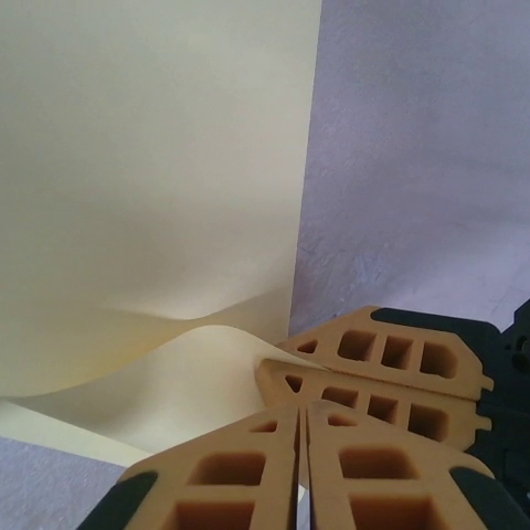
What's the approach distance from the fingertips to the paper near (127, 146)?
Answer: 2.8 cm
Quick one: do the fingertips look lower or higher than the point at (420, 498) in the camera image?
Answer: higher
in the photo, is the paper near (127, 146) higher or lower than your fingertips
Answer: higher
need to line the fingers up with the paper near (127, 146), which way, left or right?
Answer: left
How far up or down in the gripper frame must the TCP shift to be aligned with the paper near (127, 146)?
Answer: up by 5.3 cm
